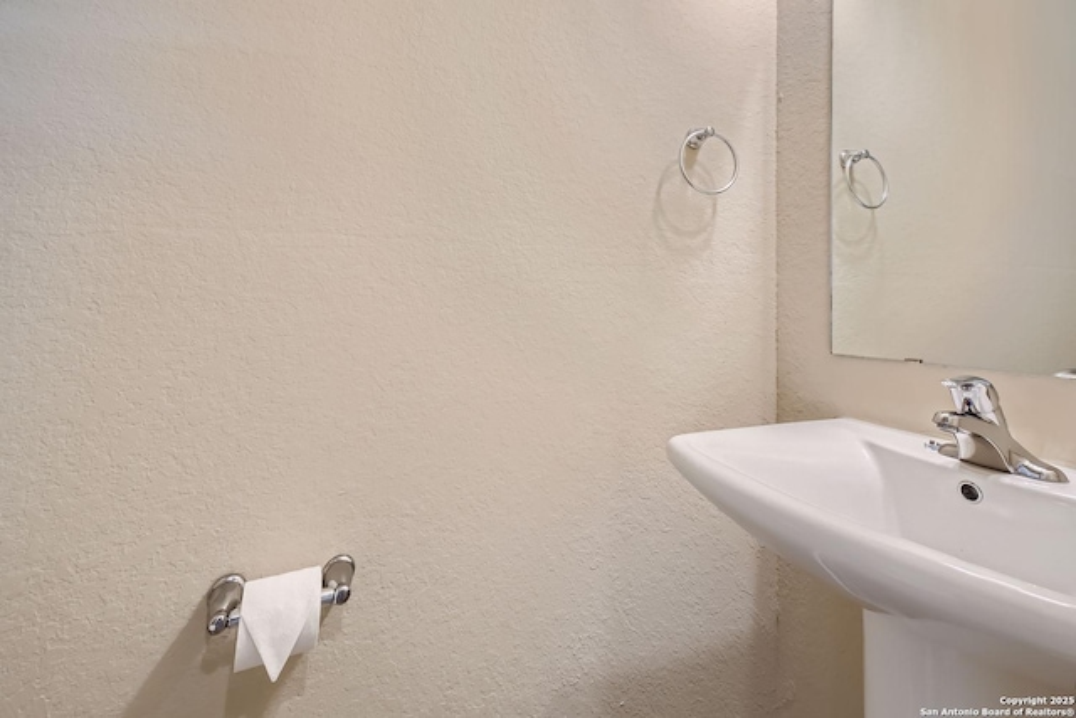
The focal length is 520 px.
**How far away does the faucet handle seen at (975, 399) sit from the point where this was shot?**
I'd say 684 millimeters.

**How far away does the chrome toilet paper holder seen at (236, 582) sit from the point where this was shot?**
I'd say 749 millimeters.

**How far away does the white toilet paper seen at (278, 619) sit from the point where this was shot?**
I'd say 709 millimeters.

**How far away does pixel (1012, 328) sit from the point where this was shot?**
I'd say 765 millimeters.

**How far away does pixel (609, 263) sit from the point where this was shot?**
I'd say 965 millimeters.

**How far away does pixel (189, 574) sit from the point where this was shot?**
I'd say 743 millimeters.

